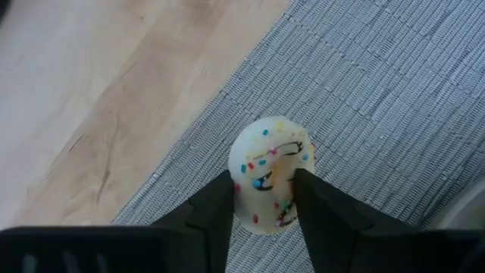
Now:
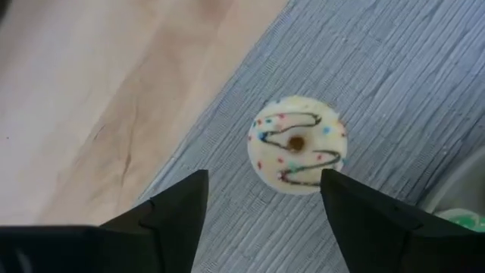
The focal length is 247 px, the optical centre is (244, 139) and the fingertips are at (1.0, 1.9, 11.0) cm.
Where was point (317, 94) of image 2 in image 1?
[312, 111]
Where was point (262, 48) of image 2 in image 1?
[255, 59]
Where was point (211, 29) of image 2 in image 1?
[202, 40]
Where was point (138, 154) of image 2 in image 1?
[117, 169]
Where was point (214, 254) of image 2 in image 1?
out of view
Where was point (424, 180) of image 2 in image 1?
[423, 207]
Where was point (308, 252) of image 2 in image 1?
out of view
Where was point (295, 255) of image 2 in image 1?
out of view
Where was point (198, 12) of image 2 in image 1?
[189, 22]
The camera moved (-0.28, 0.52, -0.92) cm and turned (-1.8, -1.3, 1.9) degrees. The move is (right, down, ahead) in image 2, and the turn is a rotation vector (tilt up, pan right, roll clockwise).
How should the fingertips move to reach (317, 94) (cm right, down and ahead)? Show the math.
Match in image 1: (312, 111)
Lens distortion: small
Corrected for the turn = (312, 111) rotated by (1.8, 1.3, -1.9) degrees = (317, 101)
Parallax in y = 101 - 94 = 7 px, too small to triangulate
Depth by eye ≈ 13.5 cm
Right of the camera = (x - centre x) × depth / focal length = (317 - 244) × 13.5 / 247 = 4.0 cm
Down from the camera = (y - centre y) × depth / focal length = (94 - 139) × 13.5 / 247 = -2.5 cm
From the fingertips = (right, down, depth) - fingertips = (4.0, -2.5, 13.5) - (1.0, 1.9, 11.0) = (3.0, -4.4, 2.5) cm
If I closed now, would that point be between the fingertips? no
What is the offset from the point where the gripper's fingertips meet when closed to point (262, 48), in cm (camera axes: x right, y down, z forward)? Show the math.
Match in image 1: (255, 59)
Lens distortion: small
Corrected for the turn = (255, 59) rotated by (1.8, 1.3, -1.9) degrees = (258, 50)
Parallax in x = 258 - 262 = -4 px, too small to triangulate
Depth by eye ≈ 13.8 cm
Right of the camera = (x - centre x) × depth / focal length = (262 - 244) × 13.8 / 247 = 1.0 cm
Down from the camera = (y - centre y) × depth / focal length = (48 - 139) × 13.8 / 247 = -5.1 cm
From the fingertips = (right, down, depth) - fingertips = (1.0, -5.1, 13.8) - (1.0, 1.9, 11.0) = (0.0, -7.0, 2.8) cm
If I closed now, would that point be between the fingertips? no
